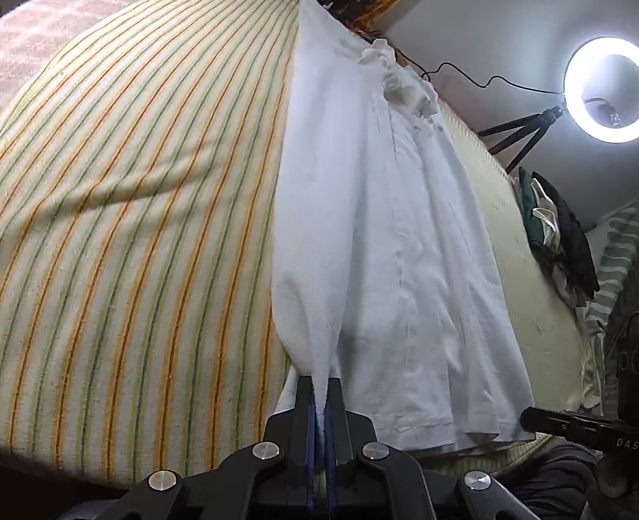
| the tripod located at 546,119/the white shirt located at 394,228 farther from lens | tripod |
| the spot at pixel 134,148 z-depth (millimetres) | 129 |
| the striped sheet located at 105,228 observed depth (millimetres) | 107 |
| lens-to-spot at pixel 303,418 distance (millimetres) | 88 |
| greater camera distance (the spot at pixel 257,479, the spot at pixel 302,265) | spot at pixel 302,265 |
